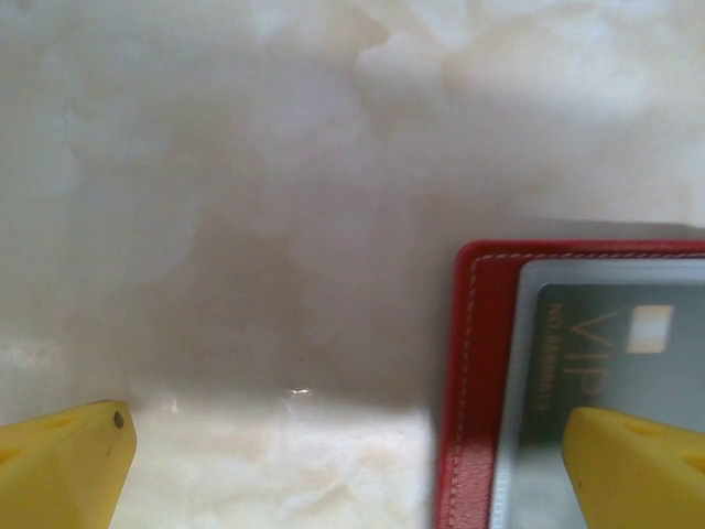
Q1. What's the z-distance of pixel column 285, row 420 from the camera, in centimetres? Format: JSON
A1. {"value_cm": 10.5}

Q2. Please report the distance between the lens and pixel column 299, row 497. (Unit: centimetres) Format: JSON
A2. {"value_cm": 11.0}

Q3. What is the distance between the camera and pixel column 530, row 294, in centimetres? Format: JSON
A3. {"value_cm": 9.3}

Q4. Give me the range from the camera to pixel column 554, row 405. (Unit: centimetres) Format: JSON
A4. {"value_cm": 10.0}

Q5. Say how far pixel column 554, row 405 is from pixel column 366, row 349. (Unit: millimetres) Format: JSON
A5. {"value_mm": 45}

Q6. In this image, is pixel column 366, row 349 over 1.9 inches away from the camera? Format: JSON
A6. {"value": true}

